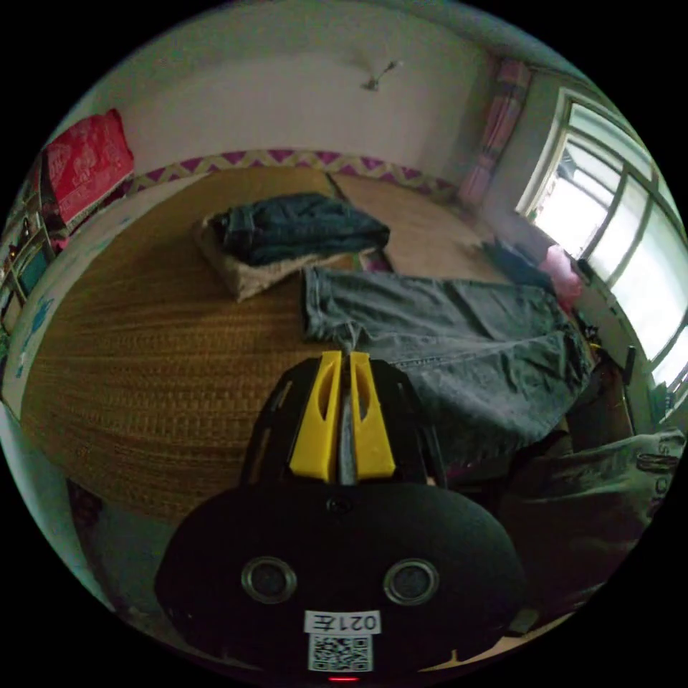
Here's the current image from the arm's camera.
Of point (481, 264) and point (342, 231), is the latter farther from the camera? no
Roughly how far is point (342, 231) from point (481, 264) in the actual scene in inches? 30.3
How far away from the viewer does point (233, 340) sit in inches? 12.0
Do you think point (312, 209) or point (188, 420) is closer to the camera? point (188, 420)
Could you tell me how far apart point (188, 420) and point (210, 271) really are in inches? 13.1
Depth of point (247, 301) from the viewer in inches? 14.1
From the camera, how far is point (210, 271) in inches? 15.0
